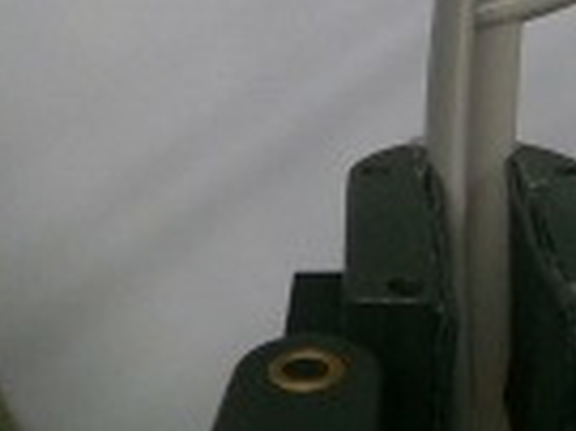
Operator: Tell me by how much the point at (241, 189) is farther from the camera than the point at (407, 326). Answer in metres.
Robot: 0.181 metres
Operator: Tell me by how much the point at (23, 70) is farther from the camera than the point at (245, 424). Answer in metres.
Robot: 0.222 metres
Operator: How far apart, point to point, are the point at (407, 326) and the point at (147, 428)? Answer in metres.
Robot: 0.173 metres
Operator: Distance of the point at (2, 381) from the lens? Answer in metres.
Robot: 0.250 metres
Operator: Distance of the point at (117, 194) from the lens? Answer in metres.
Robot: 0.265 metres
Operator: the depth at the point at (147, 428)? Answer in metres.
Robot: 0.237 metres
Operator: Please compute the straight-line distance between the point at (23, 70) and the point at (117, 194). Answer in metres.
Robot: 0.055 metres
